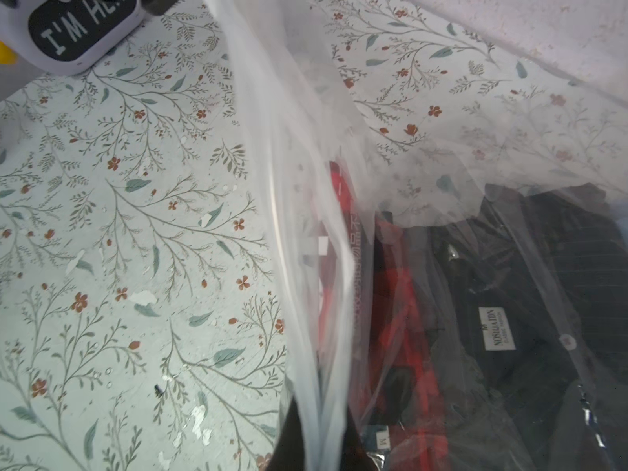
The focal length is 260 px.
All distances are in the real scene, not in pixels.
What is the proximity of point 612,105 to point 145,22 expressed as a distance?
0.67m

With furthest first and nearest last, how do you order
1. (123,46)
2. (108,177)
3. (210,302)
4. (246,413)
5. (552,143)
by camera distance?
1. (123,46)
2. (108,177)
3. (552,143)
4. (210,302)
5. (246,413)

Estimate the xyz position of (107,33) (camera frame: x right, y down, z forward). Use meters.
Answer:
(-0.310, -0.282, 0.396)

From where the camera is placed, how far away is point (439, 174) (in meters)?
0.30

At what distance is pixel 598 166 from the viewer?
283mm

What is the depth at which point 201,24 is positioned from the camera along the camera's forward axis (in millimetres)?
419

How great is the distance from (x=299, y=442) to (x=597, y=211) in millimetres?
368

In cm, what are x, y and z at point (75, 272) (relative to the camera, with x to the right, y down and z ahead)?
(-26.8, 3.8, 30.2)

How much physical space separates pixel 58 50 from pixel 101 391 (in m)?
0.42

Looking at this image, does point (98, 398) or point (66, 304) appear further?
point (66, 304)

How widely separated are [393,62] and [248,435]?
43.9 centimetres

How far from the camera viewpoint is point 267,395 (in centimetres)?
24.3

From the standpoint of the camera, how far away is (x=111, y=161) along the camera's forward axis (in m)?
0.35

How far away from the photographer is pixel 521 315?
0.24 metres

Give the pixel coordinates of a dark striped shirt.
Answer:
[535, 305]

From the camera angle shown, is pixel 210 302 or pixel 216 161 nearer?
pixel 210 302

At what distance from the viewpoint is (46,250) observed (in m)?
0.31

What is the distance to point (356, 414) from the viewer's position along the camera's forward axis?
72mm
